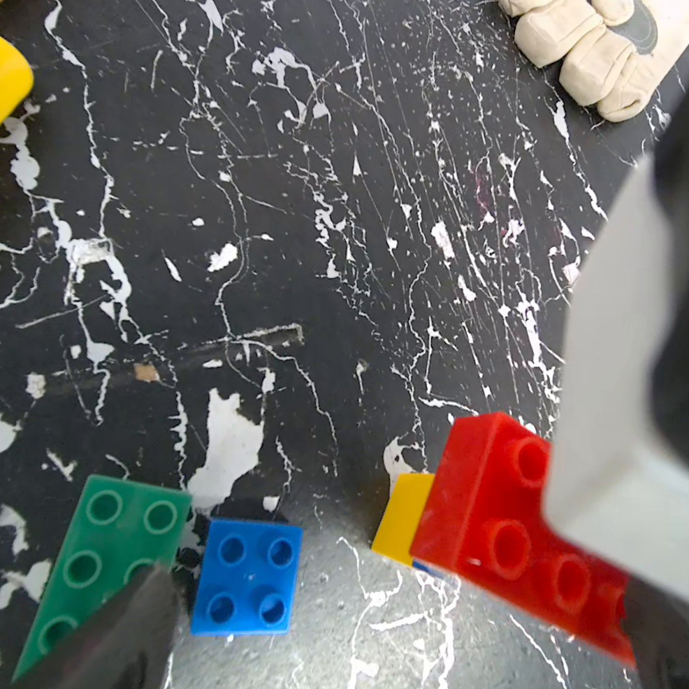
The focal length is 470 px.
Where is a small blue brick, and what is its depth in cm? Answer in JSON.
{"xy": [247, 579], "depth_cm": 15.4}
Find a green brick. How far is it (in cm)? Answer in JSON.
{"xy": [126, 527], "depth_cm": 14.3}
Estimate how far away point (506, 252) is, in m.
0.267
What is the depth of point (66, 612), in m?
0.132
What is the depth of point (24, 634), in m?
0.143
